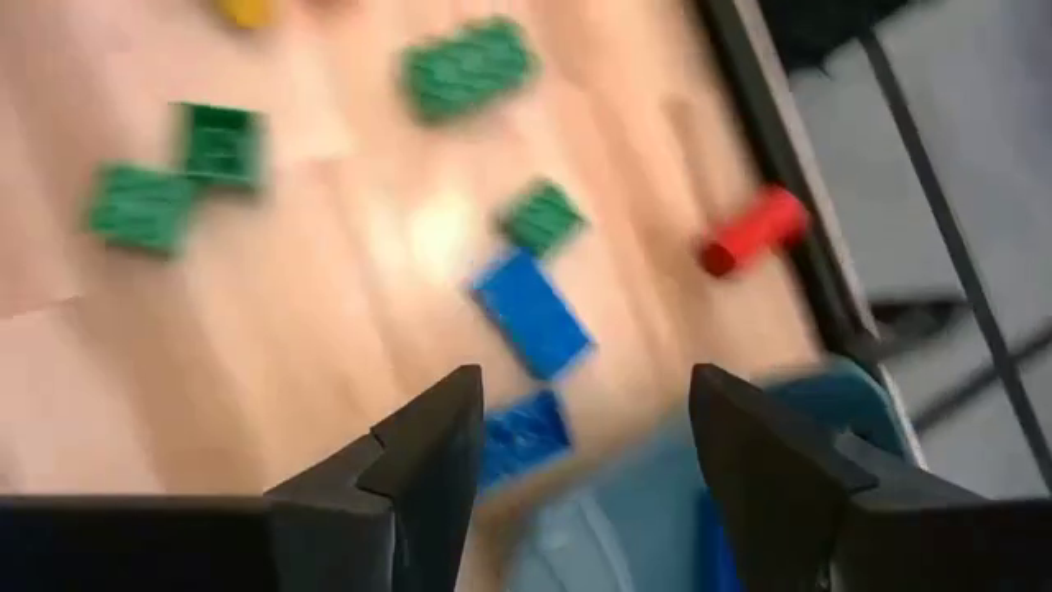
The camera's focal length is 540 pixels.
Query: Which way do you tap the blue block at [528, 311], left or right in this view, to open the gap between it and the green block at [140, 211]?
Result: right
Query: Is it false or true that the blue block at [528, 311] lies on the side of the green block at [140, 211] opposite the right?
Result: false
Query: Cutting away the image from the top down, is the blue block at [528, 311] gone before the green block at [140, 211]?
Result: no
